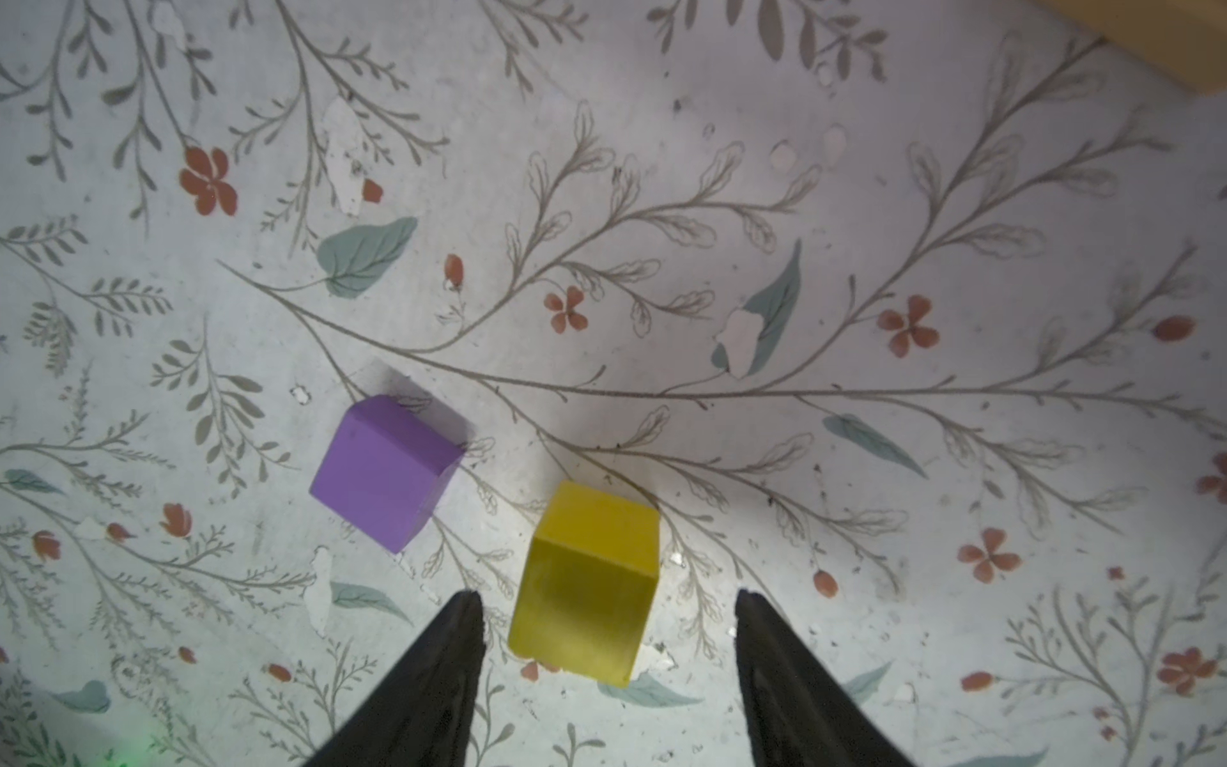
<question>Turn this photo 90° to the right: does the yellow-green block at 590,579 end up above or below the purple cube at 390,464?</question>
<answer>below</answer>
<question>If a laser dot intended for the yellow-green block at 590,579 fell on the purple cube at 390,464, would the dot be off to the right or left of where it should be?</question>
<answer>left</answer>
